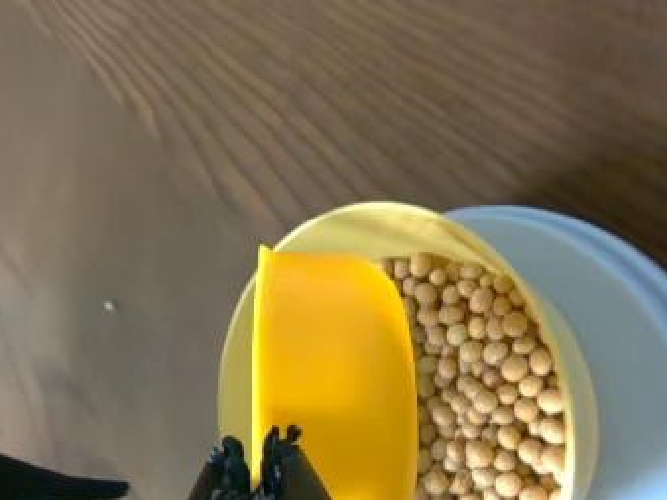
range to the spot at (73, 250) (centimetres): 47
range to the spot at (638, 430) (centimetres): 18
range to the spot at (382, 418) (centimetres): 12
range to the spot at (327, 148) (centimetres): 32
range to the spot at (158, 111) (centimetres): 42
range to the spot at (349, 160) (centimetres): 31
